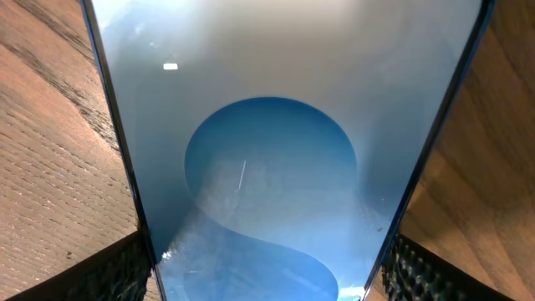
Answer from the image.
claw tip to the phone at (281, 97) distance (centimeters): 5.9
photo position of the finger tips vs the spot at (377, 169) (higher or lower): lower
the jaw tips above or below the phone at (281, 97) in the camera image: below
